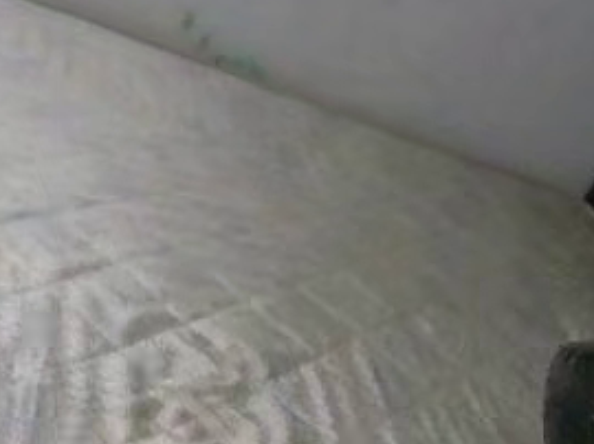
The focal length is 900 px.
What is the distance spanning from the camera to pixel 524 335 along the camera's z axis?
3.732 ft

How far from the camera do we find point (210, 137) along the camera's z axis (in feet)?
4.06

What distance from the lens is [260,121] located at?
4.530 feet

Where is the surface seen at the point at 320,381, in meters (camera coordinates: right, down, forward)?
(0.022, 0.150, 0.834)

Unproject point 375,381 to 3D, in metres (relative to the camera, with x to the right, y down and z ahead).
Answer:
(0.076, 0.157, 0.877)

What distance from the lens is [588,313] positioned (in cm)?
130.2

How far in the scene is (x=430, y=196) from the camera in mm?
1434

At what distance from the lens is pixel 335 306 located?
97.5 centimetres

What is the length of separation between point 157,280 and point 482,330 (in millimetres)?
432

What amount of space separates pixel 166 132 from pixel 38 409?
610 mm

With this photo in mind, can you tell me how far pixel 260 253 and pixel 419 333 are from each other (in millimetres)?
197

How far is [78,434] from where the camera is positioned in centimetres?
62.7

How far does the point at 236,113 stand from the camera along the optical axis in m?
1.36

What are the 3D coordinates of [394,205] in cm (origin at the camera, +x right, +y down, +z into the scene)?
(14.0, -2.1, 132.8)

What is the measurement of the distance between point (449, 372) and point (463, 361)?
42 mm

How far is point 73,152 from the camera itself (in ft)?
3.33
